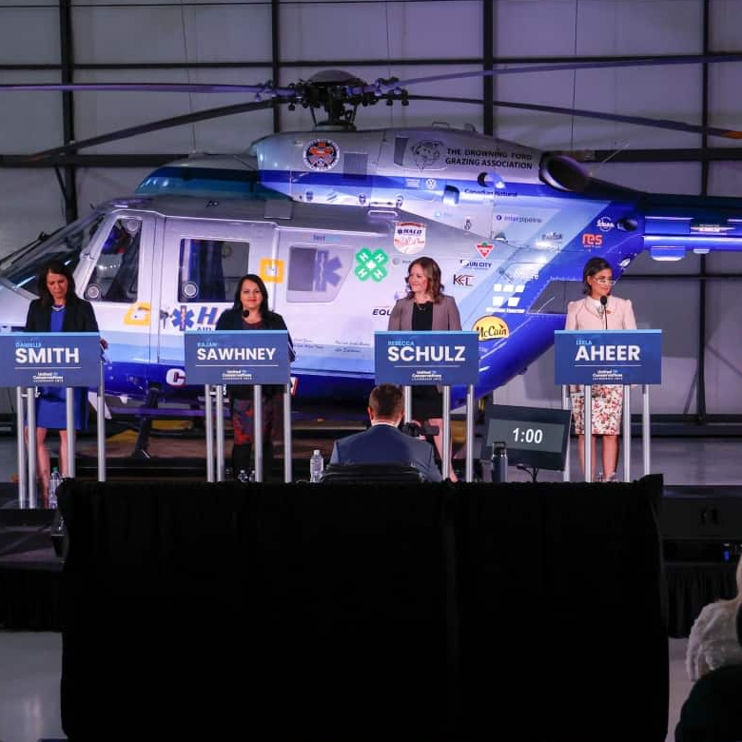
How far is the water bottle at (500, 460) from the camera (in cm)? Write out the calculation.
Endpoints: (499, 442), (499, 483)
Physical size: about 26.5 cm
Size in pixels = 483 - 442 = 41 px
Focal length: about 1220 px
Distance from the camera = focal length * physical size / size in pixels = 1220 * 26.5 / 41 = 788.5 cm
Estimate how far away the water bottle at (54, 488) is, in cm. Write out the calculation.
Endpoints: (58, 469), (48, 507)
Physical size: about 28.0 cm
Size in pixels = sqrt((58 - 48)^2 + (507 - 469)^2) = 39 px
Distance from the camera = focal length * physical size / size in pixels = 1220 * 28.0 / 39 = 875.9 cm
